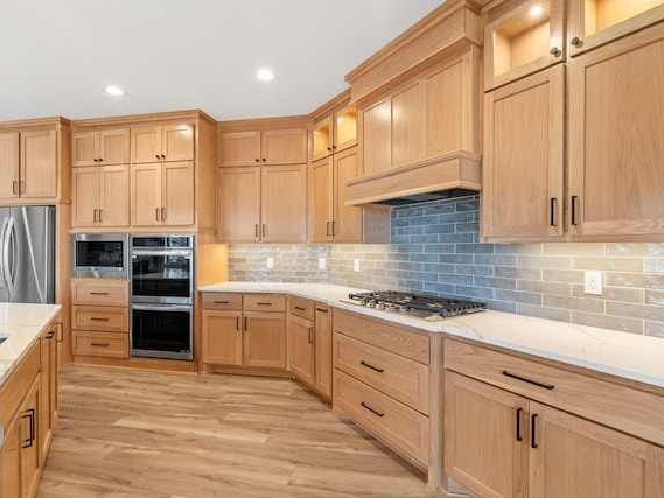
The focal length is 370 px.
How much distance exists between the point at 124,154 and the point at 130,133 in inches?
8.8

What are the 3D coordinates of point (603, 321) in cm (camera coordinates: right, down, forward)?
(134, 35, 182)

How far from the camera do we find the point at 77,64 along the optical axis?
274cm

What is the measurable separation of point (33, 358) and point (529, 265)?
261 centimetres

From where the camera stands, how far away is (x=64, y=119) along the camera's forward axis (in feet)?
12.7

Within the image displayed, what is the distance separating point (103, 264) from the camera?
3.86 meters

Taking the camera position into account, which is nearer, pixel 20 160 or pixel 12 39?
pixel 12 39

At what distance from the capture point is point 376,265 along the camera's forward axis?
133 inches

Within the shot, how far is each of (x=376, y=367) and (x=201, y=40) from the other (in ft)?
7.79

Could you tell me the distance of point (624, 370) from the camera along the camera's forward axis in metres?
1.23

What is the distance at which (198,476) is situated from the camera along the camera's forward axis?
2083 mm

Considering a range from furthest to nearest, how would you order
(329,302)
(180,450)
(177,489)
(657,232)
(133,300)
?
(133,300), (329,302), (180,450), (177,489), (657,232)

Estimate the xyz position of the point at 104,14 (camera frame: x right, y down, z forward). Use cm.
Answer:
(-131, -135, 216)

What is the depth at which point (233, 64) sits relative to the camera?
108 inches

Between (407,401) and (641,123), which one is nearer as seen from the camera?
(641,123)

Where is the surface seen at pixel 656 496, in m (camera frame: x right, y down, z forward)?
(1.03, 0.79, 1.18)

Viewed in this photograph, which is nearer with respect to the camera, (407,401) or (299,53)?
(407,401)

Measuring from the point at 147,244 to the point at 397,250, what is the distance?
2.49 meters

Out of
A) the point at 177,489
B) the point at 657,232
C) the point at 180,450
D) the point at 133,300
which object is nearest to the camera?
the point at 657,232

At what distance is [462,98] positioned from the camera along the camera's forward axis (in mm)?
2101

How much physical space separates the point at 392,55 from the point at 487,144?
3.17 feet

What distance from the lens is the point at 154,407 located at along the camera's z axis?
2953mm

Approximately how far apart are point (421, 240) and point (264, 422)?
1793 millimetres
